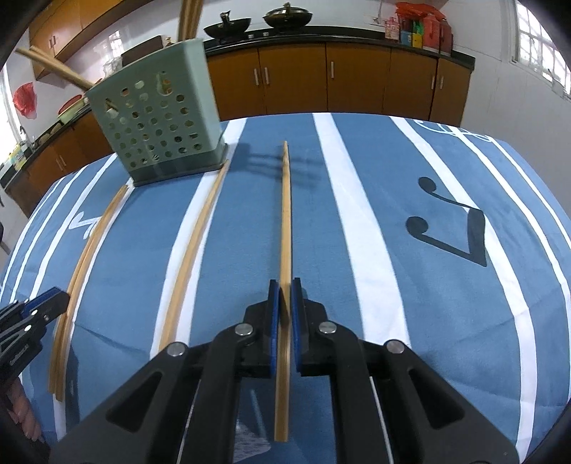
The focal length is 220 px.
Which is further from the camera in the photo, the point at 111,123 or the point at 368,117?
the point at 368,117

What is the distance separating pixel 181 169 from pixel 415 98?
5.261 feet

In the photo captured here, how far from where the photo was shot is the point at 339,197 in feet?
0.598

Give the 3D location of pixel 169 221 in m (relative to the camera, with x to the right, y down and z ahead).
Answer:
(-0.106, -0.010, 0.183)

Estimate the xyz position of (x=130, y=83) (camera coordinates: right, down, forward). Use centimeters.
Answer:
(-14.5, -14.0, 13.0)

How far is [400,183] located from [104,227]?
1.065 feet

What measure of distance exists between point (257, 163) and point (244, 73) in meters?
1.164

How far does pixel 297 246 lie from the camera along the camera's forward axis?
154mm

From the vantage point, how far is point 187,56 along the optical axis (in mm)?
127

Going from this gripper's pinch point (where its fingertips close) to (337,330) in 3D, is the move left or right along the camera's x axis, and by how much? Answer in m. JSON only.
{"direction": "right", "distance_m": 0.018}

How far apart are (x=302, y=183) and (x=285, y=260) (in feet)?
0.276

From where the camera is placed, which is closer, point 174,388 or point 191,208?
point 174,388

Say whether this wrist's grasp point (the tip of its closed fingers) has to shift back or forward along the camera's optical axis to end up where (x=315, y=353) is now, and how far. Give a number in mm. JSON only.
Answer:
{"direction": "back", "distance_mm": 64}

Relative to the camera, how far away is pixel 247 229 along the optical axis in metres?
0.168

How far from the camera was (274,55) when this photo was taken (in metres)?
0.932

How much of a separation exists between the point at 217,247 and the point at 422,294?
0.490 ft

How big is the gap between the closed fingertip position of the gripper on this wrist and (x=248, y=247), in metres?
0.047

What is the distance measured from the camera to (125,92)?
0.447 feet

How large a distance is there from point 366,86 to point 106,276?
4.923 feet

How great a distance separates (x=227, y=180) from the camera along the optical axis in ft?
0.696

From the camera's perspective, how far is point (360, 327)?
0.113 metres

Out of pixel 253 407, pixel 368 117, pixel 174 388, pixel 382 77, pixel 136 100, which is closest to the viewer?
pixel 174 388

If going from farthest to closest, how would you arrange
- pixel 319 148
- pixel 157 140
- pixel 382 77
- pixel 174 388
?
1. pixel 382 77
2. pixel 319 148
3. pixel 157 140
4. pixel 174 388

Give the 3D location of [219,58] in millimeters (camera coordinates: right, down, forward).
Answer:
(-367, -989, 909)

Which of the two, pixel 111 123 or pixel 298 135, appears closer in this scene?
pixel 111 123

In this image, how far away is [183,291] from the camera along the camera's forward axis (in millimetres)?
136

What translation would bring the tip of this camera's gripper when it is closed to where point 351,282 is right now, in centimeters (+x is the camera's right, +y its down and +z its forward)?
(4.1, -0.5, 0.3)
